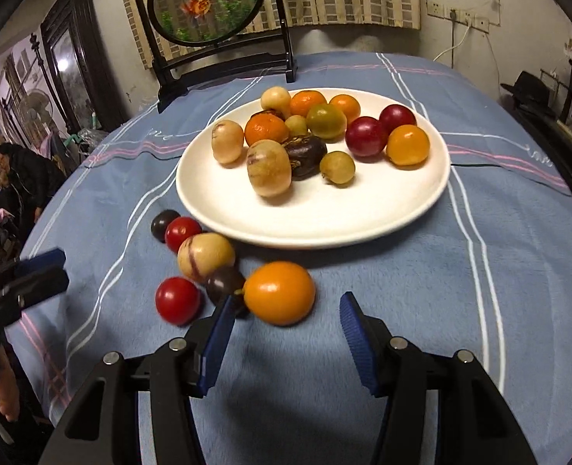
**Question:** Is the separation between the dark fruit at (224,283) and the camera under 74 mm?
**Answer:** no

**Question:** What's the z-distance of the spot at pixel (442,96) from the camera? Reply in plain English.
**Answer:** It's roughly 282 mm from the lens.

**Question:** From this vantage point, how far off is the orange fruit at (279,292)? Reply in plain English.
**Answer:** Estimated at 119 mm.

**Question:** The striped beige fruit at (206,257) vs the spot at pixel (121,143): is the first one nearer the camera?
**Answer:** yes

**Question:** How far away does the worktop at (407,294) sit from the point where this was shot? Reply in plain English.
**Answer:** Around 130 mm.

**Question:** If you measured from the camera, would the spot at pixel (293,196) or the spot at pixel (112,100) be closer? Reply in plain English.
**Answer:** That would be the spot at pixel (293,196).

